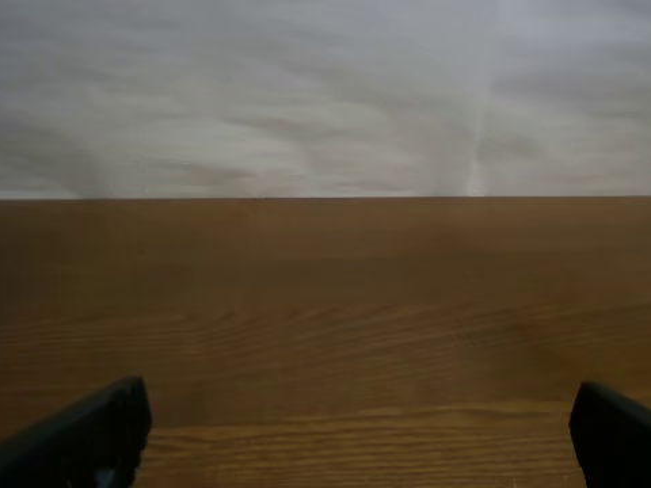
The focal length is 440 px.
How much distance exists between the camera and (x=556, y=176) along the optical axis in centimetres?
66.1

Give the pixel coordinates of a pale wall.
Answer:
(270, 94)

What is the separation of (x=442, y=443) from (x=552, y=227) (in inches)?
15.91

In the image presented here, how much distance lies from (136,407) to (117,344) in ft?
1.007

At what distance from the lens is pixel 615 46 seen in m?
0.567

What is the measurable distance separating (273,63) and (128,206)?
0.898ft

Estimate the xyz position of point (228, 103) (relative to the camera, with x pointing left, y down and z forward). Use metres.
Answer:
(0.125, -0.183, 0.582)

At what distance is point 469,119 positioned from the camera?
609 mm

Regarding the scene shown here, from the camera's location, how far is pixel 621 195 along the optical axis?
2.244ft

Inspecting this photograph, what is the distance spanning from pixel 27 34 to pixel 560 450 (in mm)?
673

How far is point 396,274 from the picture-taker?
470mm

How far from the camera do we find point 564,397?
1.051 feet

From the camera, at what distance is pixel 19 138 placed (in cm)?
58.4

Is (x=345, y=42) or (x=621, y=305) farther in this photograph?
(x=345, y=42)

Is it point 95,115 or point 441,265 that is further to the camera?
point 95,115

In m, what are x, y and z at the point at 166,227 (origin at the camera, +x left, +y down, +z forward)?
(0.197, -0.021, 0.561)

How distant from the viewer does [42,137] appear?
585 mm

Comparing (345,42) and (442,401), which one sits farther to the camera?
(345,42)
